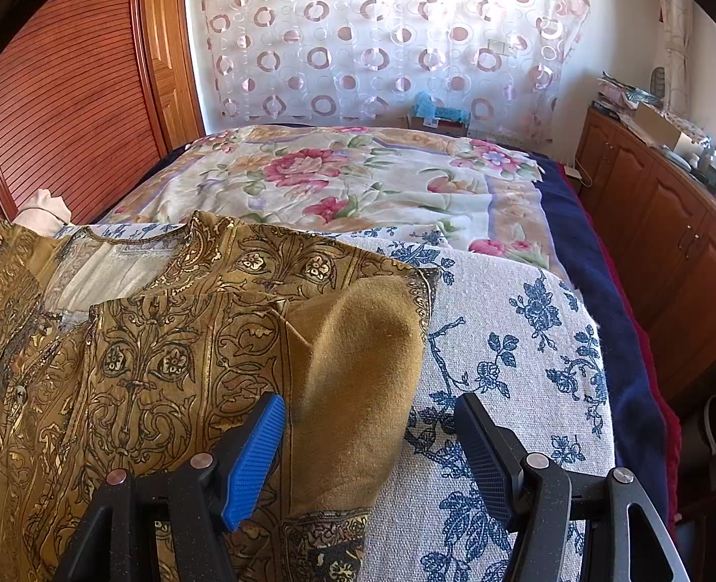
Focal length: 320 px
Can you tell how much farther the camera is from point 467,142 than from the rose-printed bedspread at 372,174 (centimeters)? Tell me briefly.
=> 17.8cm farther.
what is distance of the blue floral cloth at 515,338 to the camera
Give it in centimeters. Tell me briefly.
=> Estimated at 14.1cm.
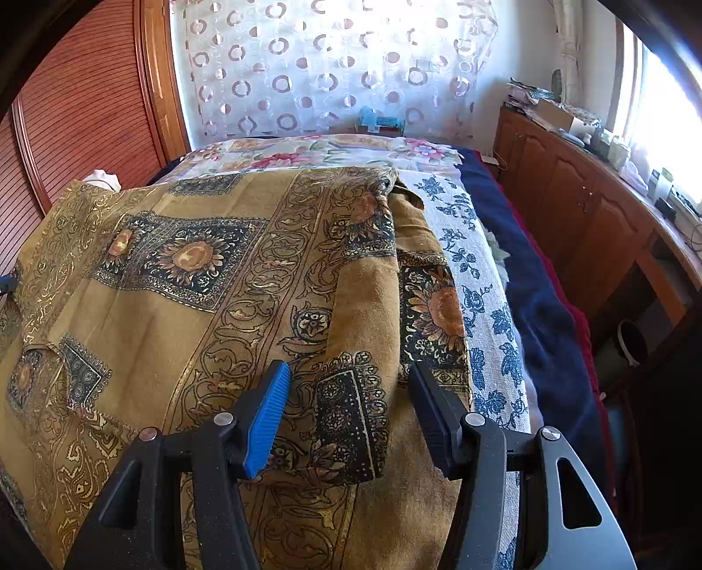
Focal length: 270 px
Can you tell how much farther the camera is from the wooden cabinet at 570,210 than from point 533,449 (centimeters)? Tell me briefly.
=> 83.8cm farther.
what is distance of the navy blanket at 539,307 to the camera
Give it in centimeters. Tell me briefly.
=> Estimated at 51.9cm.
